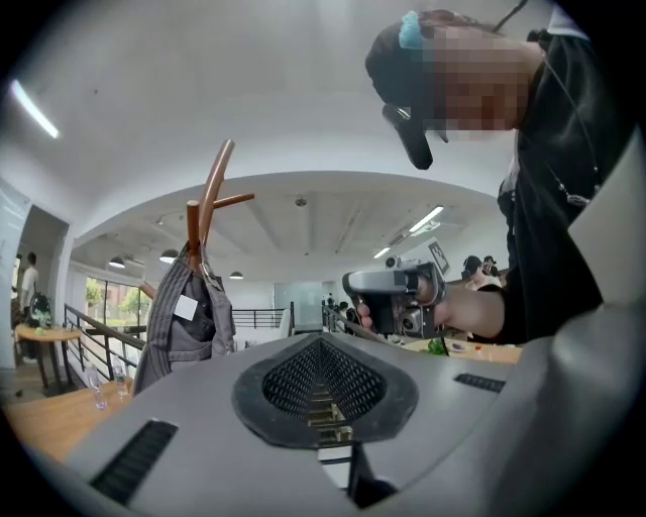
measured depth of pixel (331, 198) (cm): 325.2
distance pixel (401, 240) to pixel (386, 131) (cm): 338.3
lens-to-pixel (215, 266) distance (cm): 611.8
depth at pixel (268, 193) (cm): 119.2
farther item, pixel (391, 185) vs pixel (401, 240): pixel (401, 240)
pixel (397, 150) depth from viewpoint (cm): 110.8
